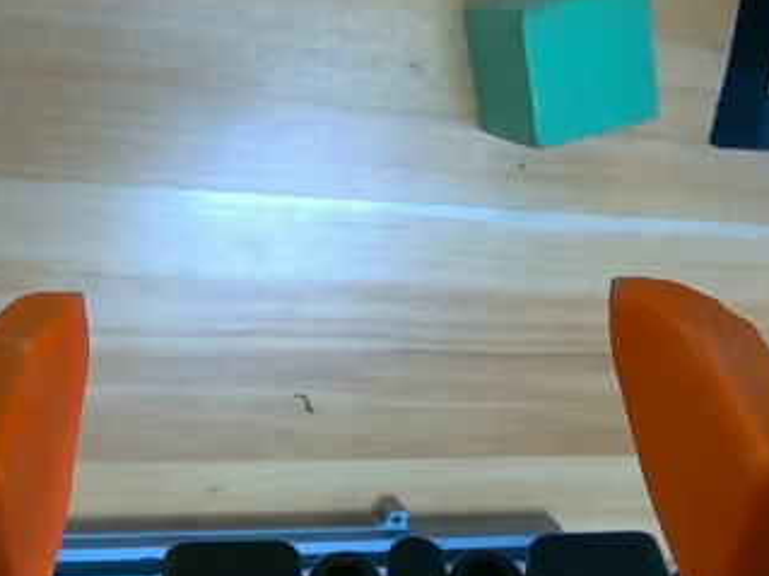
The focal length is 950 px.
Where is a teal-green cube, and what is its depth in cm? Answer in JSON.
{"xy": [565, 68], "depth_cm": 26.8}
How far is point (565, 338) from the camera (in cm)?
33.9
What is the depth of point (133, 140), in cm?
28.5
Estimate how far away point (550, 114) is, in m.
0.27
